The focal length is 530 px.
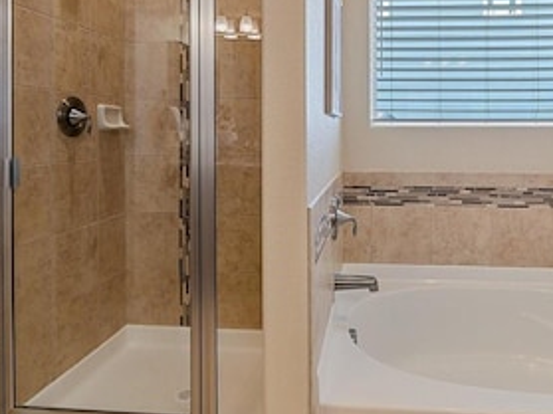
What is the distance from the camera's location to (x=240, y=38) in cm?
207

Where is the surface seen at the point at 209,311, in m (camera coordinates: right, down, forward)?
(-0.22, 0.36, 2.02)

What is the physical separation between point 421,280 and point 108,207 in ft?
4.68

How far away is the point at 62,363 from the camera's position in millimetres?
2302

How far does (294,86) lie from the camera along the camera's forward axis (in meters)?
1.32

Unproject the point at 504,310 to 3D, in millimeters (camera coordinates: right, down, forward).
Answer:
(994, 441, 2253)

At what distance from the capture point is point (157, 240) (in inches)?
92.4

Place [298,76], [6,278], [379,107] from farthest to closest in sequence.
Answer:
1. [379,107]
2. [6,278]
3. [298,76]

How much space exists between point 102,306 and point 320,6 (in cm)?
163

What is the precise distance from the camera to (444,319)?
231cm

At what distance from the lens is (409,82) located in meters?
2.42

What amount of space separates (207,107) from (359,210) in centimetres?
93

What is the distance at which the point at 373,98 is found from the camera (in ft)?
8.03

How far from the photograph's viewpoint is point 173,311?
2.26 m

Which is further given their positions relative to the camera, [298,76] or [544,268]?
[544,268]

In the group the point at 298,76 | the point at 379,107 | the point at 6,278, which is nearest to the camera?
the point at 298,76

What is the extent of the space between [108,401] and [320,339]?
37.6 inches

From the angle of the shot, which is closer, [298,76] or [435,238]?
[298,76]

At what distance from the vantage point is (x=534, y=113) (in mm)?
2302

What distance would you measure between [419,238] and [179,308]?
1079mm

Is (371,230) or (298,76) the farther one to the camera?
(371,230)

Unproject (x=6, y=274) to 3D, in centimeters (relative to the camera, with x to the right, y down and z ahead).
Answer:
(-93, 22, 208)

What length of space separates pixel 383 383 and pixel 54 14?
1.82 meters
